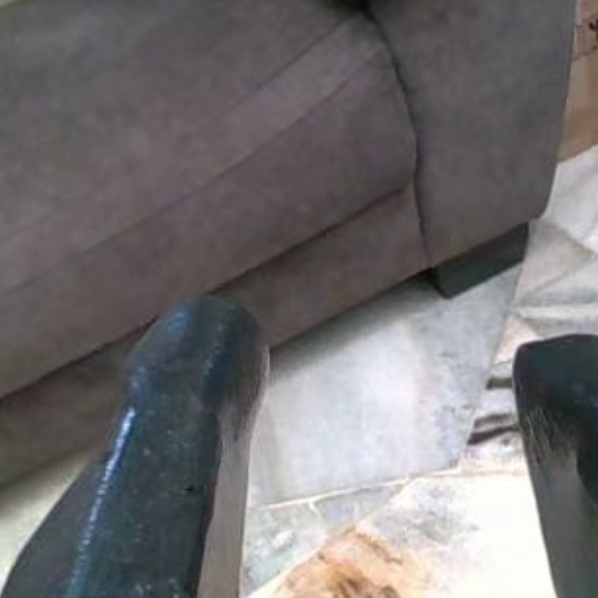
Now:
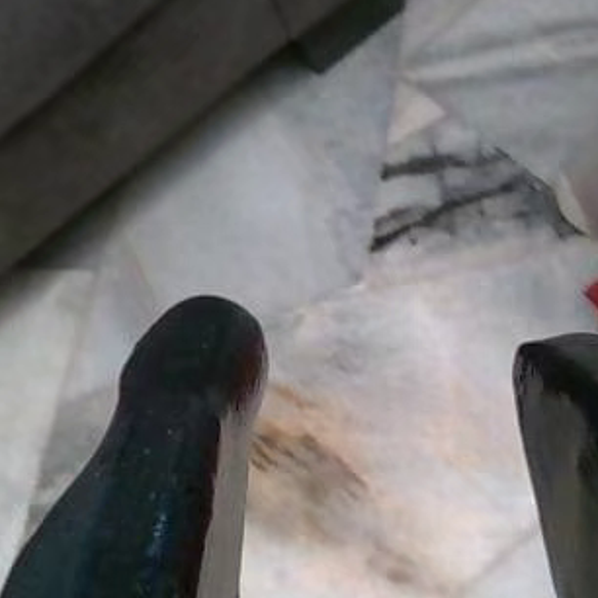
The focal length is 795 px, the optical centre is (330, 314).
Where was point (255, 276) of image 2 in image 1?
[366, 447]
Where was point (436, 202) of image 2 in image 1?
hidden
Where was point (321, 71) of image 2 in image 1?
[448, 296]
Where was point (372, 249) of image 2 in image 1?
[469, 442]
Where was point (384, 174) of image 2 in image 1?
[488, 385]
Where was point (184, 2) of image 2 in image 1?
[360, 224]
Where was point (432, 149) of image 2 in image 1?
hidden
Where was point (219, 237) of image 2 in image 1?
[342, 411]
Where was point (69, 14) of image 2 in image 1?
[282, 216]
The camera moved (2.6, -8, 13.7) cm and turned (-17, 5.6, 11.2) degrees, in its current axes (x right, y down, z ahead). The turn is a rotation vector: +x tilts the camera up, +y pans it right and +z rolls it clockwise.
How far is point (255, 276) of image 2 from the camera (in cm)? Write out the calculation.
Same point in image 1: (366, 447)
Lens distortion: small
With the camera's turn undone = (366, 447) rotated by (17, -5.6, -11.2) degrees = (290, 209)
Shift in y = 209 − 276 = -67 px
Pixels from centre = 209 − 314 = -105 px
Depth = (focal length × move down − pixels from centre × move ahead) / shift = (795 × (-8) − (-105) × 13.7) / (-67) = (-6360 − (-1438.5)) / (-67) = -4921.5 / (-67) = 73.5 cm
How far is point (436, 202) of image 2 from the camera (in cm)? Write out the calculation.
Same point in image 1: hidden, so can't triangulate
Depth by eye ≈ 70.3 cm
